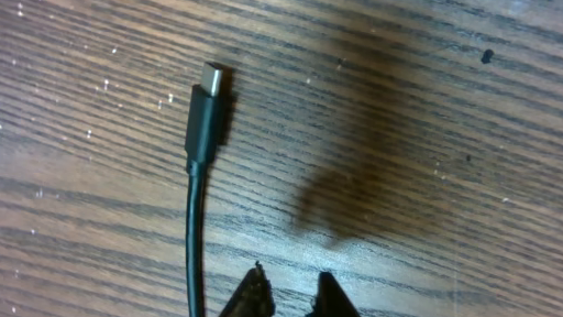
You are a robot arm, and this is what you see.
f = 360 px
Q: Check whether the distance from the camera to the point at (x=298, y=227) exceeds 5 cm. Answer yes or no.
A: yes
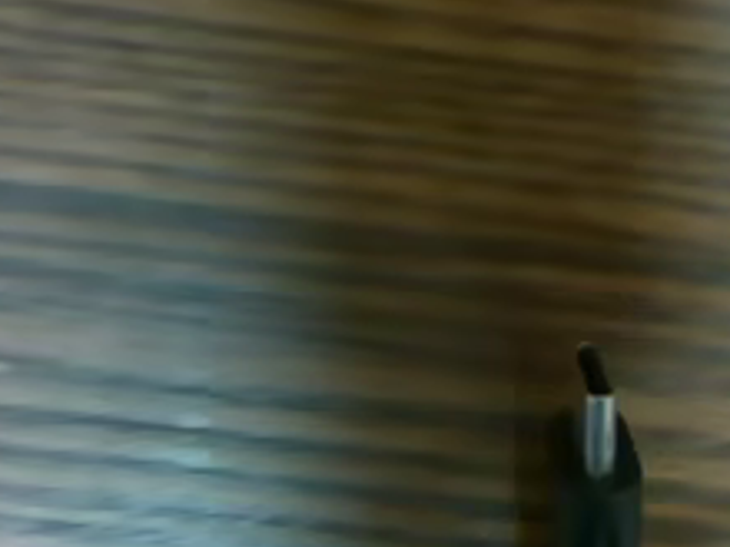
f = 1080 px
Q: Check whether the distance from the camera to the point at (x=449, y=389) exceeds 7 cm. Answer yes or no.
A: yes
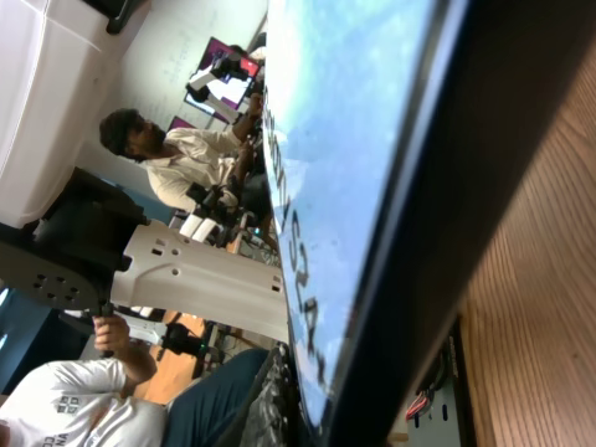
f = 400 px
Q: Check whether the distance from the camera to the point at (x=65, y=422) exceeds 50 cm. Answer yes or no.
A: yes
